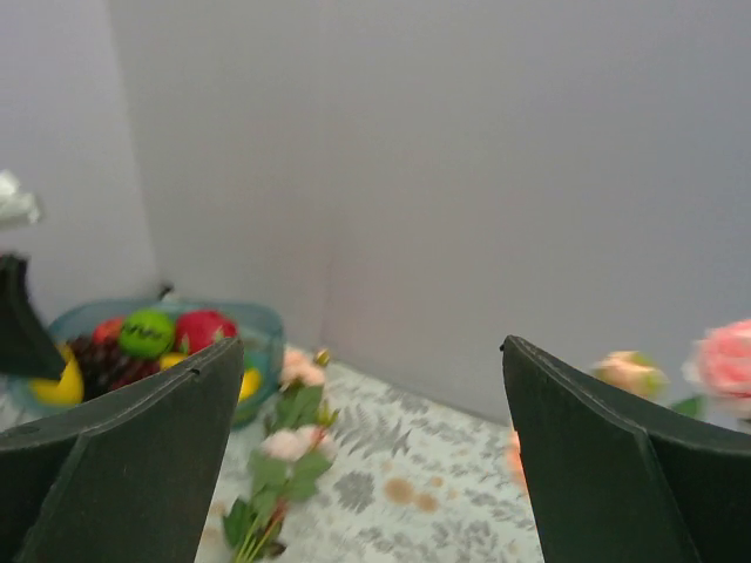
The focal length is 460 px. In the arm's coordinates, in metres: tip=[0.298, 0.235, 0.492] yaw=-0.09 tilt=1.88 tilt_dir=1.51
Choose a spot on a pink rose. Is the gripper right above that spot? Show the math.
Pink rose: pixel (718, 368)
Going straight down, the gripper lands: below the image
Error right in the image ≈ 0.229 m
Error up in the image ≈ 0.105 m
Image right, in the arm's axes = (cos(yaw), sin(yaw)) = (cos(-0.09), sin(-0.09)) = (0.996, -0.090)
Image up, in the arm's axes = (-sin(yaw), cos(yaw)) = (0.090, 0.996)
Move = error right · image right + error up · image up = 0.229 · (0.996, -0.090) + 0.105 · (0.090, 0.996) = (0.238, 0.084) m
New position = tip + move = (0.298, 0.235) + (0.238, 0.084) = (0.536, 0.319) m
Length of the move = √(0.238² + 0.084²) = 0.252 m
Lined up (within 0.02 m)? 0.252 ≥ 0.02, so no
